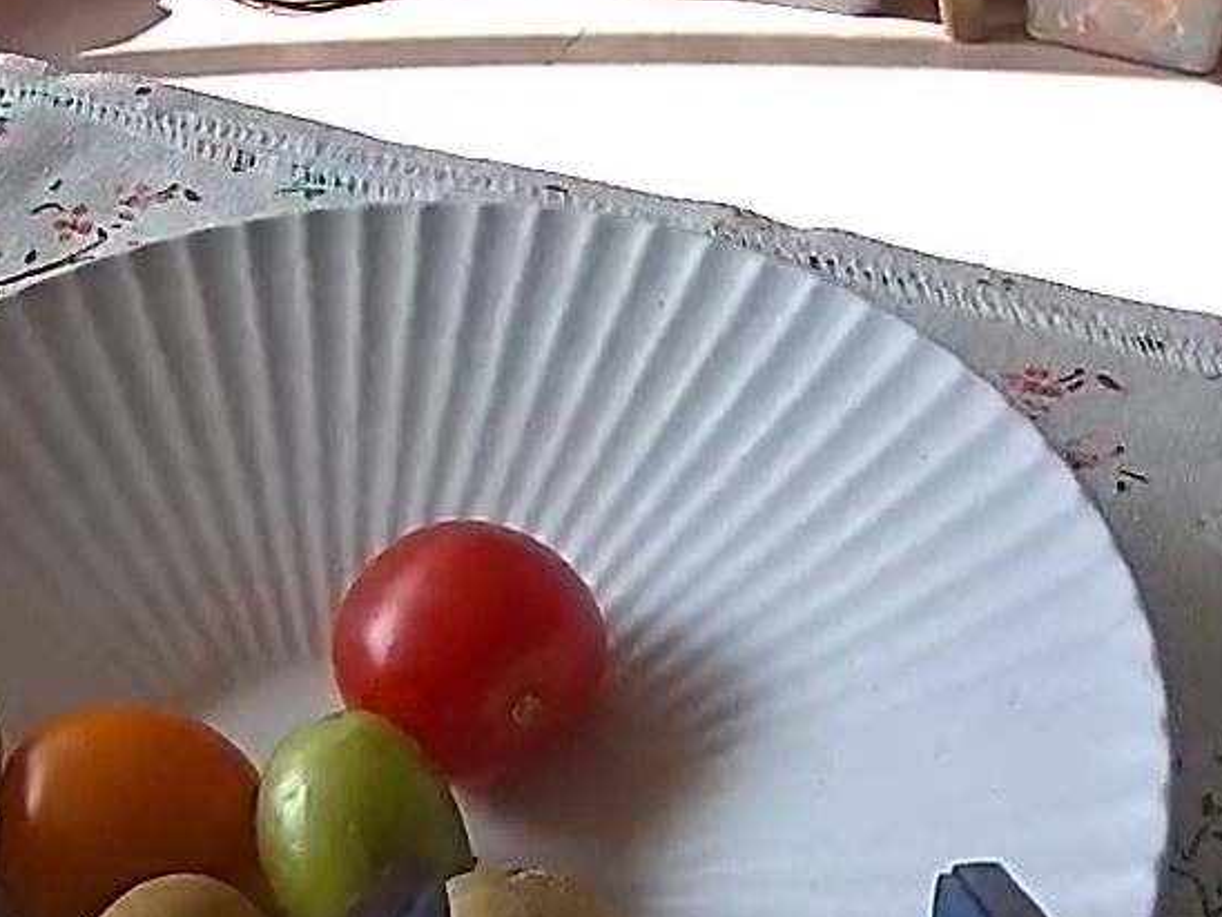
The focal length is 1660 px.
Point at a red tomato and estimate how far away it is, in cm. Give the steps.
Position in the image: (460, 636)
Opposite edges: (367, 566), (579, 722)
Apparent size = sqrt((579 - 367)**2 + (722 - 566)**2) = 263 px
Actual size ~ 3.6 cm
Depth = focal length * actual size / apparent size = 1660 * 3.6 / 263 = 22.7 cm
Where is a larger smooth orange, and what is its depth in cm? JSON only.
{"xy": [114, 797], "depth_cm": 19.8}
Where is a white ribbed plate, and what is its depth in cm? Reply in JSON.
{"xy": [881, 636], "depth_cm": 22.3}
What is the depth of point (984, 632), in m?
0.215
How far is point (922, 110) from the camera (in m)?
1.064
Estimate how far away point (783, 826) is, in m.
0.211
